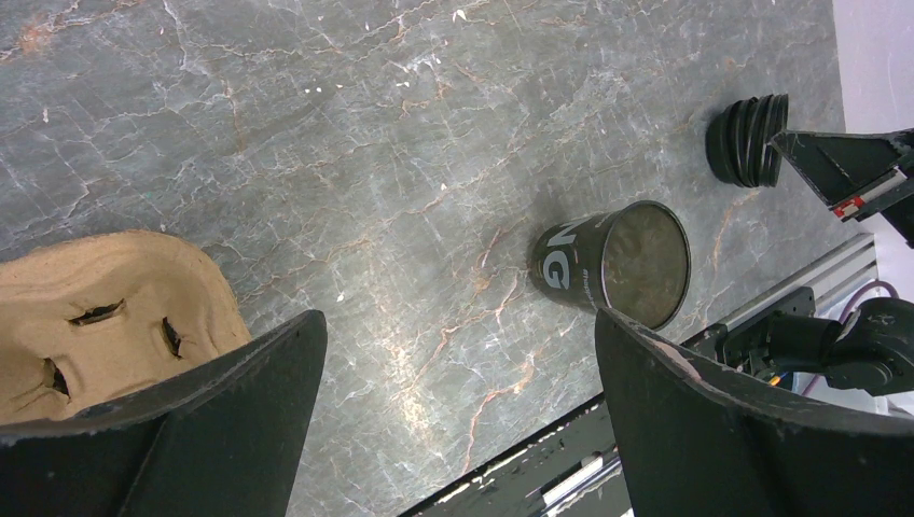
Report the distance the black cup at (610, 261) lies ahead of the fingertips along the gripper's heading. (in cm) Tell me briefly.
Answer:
Looks like 10.4 centimetres.
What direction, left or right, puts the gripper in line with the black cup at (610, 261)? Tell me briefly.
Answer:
The black cup at (610, 261)? right.
